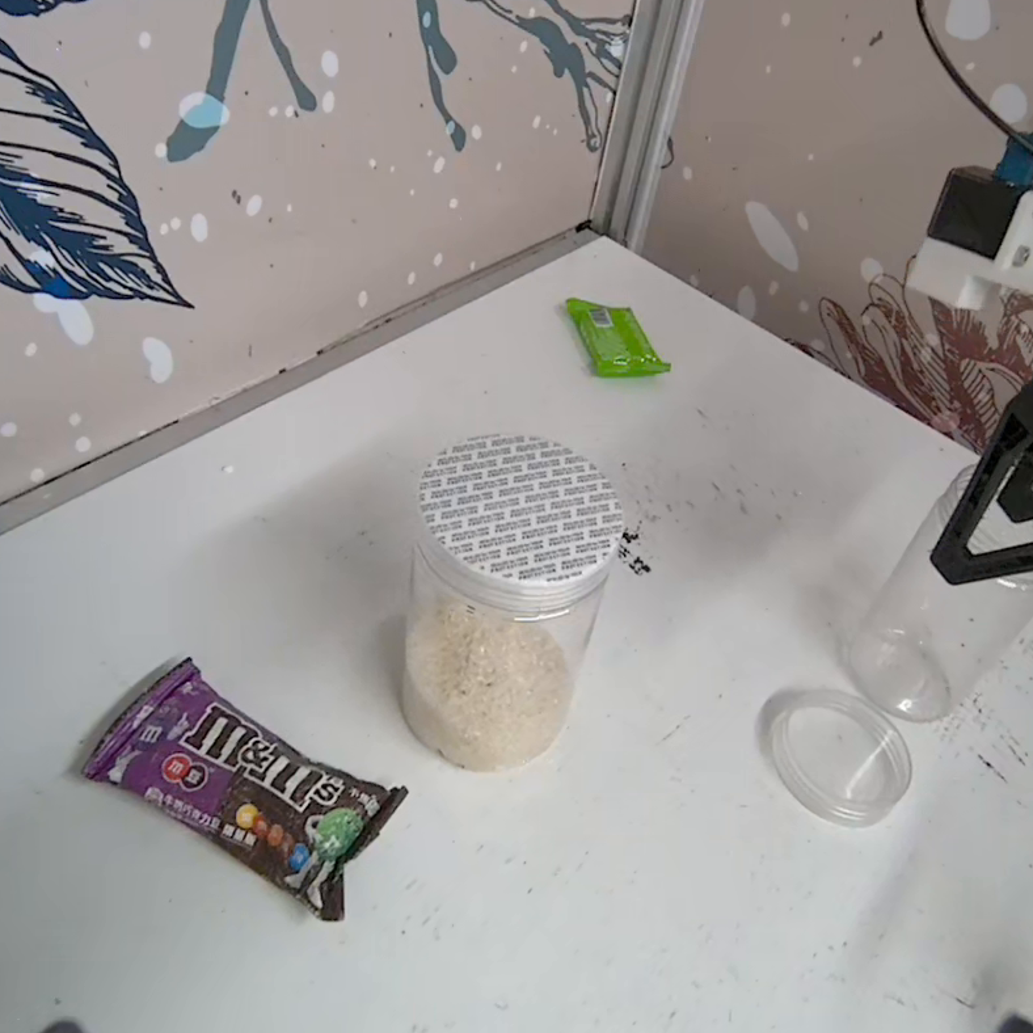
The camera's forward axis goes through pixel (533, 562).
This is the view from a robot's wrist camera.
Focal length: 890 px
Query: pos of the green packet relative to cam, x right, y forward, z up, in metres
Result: (0.059, 0.652, 0.152)
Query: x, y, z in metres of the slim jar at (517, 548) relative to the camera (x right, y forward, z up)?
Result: (-0.006, 0.334, 0.002)
